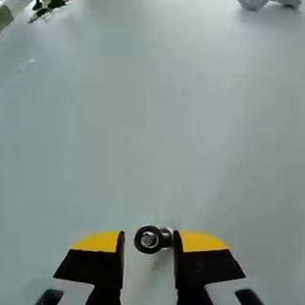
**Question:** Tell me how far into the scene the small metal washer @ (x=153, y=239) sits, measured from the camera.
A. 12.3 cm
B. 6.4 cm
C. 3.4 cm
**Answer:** A. 12.3 cm

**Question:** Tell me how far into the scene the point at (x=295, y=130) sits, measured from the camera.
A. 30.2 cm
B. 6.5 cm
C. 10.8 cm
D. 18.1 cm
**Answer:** D. 18.1 cm

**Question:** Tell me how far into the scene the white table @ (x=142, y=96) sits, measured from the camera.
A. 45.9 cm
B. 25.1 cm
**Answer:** B. 25.1 cm

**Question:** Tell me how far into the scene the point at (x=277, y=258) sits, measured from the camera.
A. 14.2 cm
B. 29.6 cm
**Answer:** A. 14.2 cm

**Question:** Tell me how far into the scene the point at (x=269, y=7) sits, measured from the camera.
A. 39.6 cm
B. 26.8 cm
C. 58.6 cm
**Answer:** B. 26.8 cm

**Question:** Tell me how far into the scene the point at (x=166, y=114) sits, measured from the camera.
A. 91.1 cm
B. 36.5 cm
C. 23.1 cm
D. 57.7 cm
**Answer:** C. 23.1 cm

